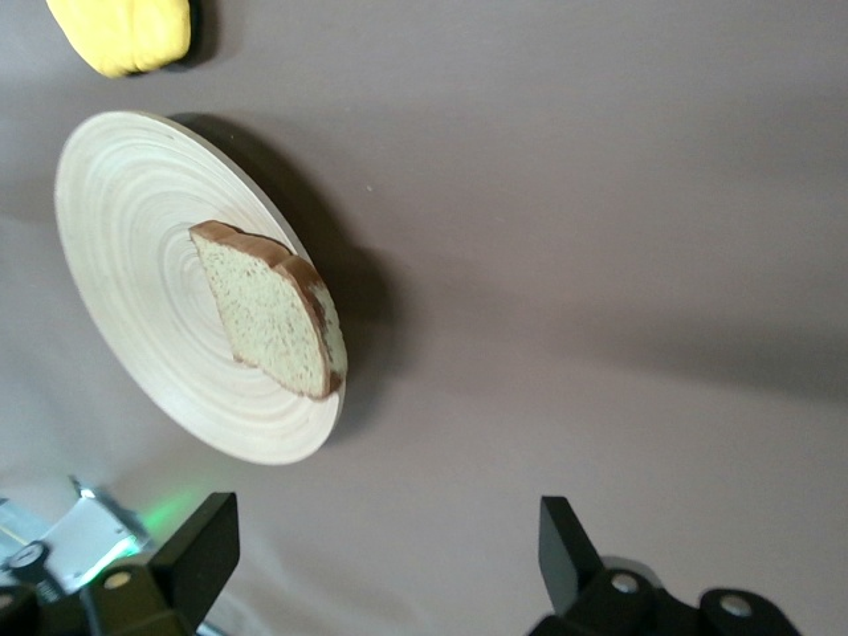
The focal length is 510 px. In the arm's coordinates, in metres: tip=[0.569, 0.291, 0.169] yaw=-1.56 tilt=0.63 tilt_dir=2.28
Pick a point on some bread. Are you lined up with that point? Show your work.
Bread: pixel (272, 297)
Where the gripper would land, going straight down: (544, 300)
Gap right in the picture ≈ -0.154 m
Gap up in the picture ≈ -0.007 m
Picture right, in the arm's axes = (cos(yaw), sin(yaw)) = (cos(-1.56), sin(-1.56)) = (0.011, -1.000)
Picture up, in the arm's axes = (-sin(yaw), cos(yaw)) = (1.000, 0.011)
Move = gap right × picture right + gap up × picture up = -0.154 × (0.011, -1.000) + (-0.007) × (1.000, 0.011) = (-0.009, 0.154) m
New position = tip + move = (0.569, 0.291) + (-0.009, 0.154) = (0.560, 0.445) m
Distance to move = √((-0.009)² + 0.154²) = 0.154 m
Lined up (within 0.02 m)? 0.154 ≥ 0.02, so no
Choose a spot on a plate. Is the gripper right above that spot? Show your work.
Plate: pixel (139, 178)
Where the gripper would land, going straight down: (544, 300)
Gap right in the picture ≈ -0.291 m
Gap up in the picture ≈ 0.046 m
Picture right, in the arm's axes = (cos(yaw), sin(yaw)) = (cos(-1.56), sin(-1.56)) = (0.011, -1.000)
Picture up, in the arm's axes = (-sin(yaw), cos(yaw)) = (1.000, 0.011)
Move = gap right × picture right + gap up × picture up = -0.291 × (0.011, -1.000) + 0.046 × (1.000, 0.011) = (0.043, 0.292) m
New position = tip + move = (0.569, 0.291) + (0.043, 0.292) = (0.612, 0.583) m
Distance to move = √(0.043² + 0.292²) = 0.295 m
Lined up (within 0.02 m)? 0.295 ≥ 0.02, so no
